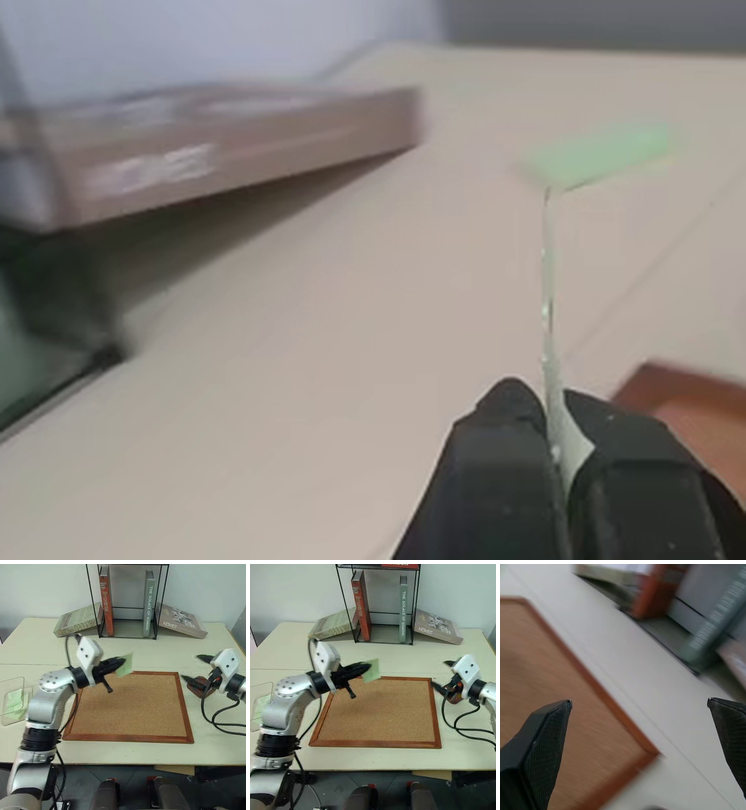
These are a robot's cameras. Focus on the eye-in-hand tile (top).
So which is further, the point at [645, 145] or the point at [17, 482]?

point at [645, 145]

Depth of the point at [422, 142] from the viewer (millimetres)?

695

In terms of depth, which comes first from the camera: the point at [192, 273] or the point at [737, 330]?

point at [737, 330]

